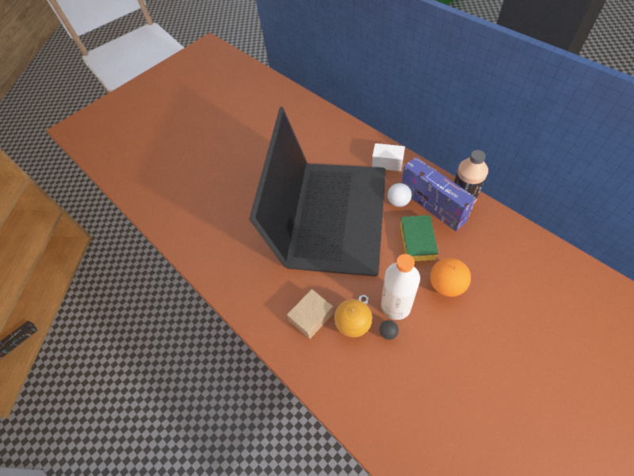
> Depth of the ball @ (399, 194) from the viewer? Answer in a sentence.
The ball @ (399, 194) sits about 96.0 centimeters away.
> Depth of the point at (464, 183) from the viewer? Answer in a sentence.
The point at (464, 183) sits about 92.5 centimeters away.
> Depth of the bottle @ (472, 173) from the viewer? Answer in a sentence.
The bottle @ (472, 173) sits about 89.9 centimeters away.
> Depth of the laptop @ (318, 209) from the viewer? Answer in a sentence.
The laptop @ (318, 209) sits about 100.5 centimeters away.
